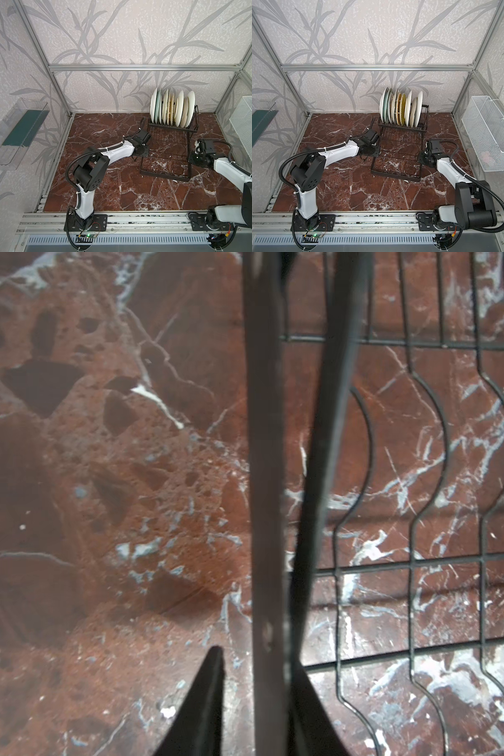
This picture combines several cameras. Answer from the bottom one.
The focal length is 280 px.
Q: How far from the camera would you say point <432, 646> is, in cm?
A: Approximately 15.1cm.
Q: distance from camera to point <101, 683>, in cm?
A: Approximately 12.7cm.
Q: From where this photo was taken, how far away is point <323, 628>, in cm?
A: Approximately 14.2cm.
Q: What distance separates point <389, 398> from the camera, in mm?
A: Approximately 147mm.
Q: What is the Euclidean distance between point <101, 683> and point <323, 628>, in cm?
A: Approximately 10.5cm.
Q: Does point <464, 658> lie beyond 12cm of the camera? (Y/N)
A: Y.
